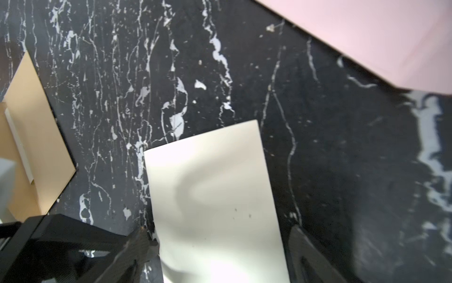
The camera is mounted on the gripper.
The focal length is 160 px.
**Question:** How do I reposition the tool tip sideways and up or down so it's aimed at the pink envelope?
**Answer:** right: 3.4 in, then up: 3.8 in

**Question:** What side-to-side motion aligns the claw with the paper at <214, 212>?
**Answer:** left: 0.2 in

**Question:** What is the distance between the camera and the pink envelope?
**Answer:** 3.1 in

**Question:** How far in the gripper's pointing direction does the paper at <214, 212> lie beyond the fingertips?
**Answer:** 0.8 in

